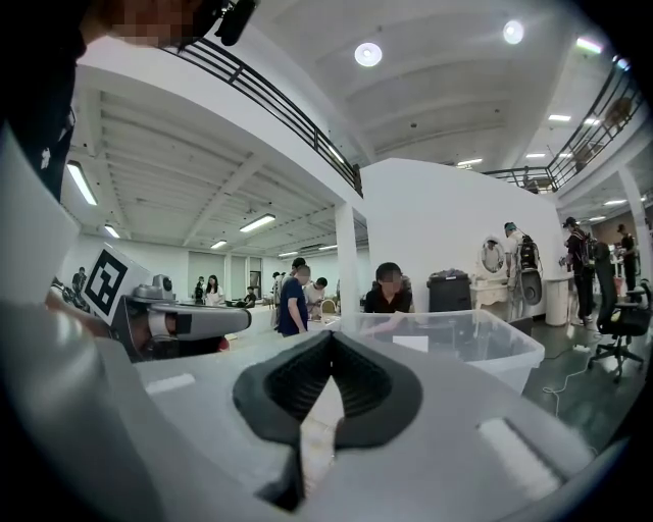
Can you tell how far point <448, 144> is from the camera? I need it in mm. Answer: 4240 millimetres
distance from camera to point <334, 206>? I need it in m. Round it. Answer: 3.18 metres
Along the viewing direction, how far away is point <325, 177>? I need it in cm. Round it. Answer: 203 centimetres
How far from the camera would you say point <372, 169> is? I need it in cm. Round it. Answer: 329 centimetres
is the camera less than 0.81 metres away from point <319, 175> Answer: No
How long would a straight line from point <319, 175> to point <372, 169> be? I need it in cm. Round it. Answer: 204 centimetres
